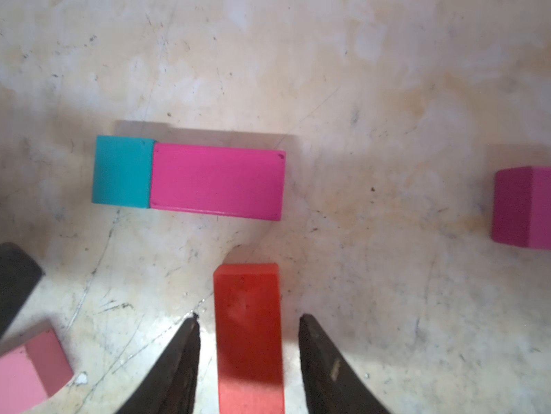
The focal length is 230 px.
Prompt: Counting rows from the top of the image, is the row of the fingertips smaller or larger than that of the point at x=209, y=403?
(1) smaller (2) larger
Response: 1

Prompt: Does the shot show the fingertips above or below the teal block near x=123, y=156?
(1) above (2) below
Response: 2

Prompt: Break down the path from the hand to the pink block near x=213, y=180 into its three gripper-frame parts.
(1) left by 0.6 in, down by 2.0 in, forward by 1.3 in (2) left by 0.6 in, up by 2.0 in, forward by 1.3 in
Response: 2

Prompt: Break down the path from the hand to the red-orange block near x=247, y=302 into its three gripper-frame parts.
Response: Right by 0.0 in, up by 0.2 in, forward by 0.4 in.

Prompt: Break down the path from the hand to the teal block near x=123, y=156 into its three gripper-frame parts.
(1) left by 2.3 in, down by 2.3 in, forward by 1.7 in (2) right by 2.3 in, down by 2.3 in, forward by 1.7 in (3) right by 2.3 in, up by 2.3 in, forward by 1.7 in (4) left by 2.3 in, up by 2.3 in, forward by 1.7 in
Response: 4

